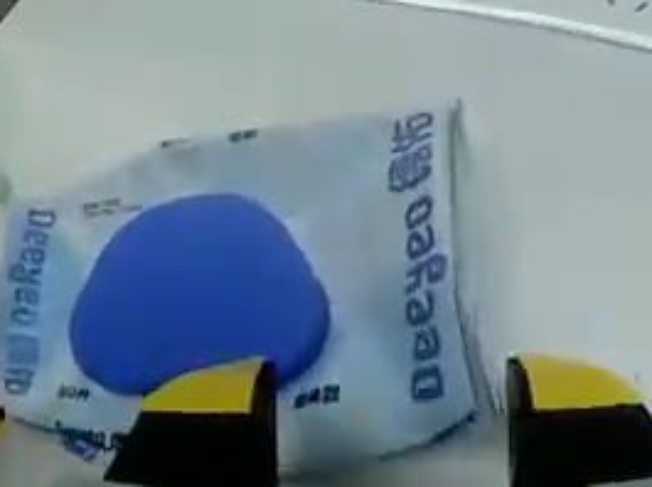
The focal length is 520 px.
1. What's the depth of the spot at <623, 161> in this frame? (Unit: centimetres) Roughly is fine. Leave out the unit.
16
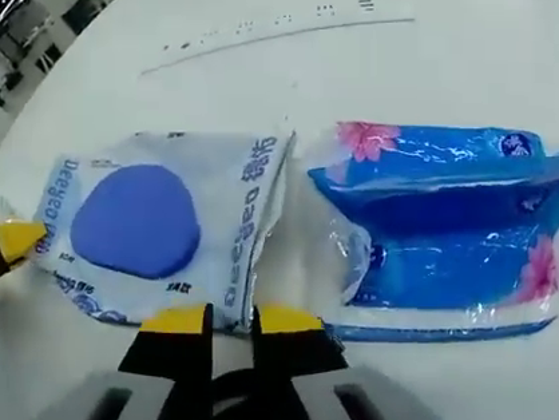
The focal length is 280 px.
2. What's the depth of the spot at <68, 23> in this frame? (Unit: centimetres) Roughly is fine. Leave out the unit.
208
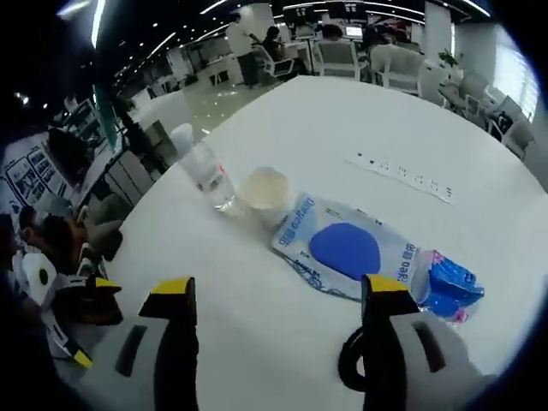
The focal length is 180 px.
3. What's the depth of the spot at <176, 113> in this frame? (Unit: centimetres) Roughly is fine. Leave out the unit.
151
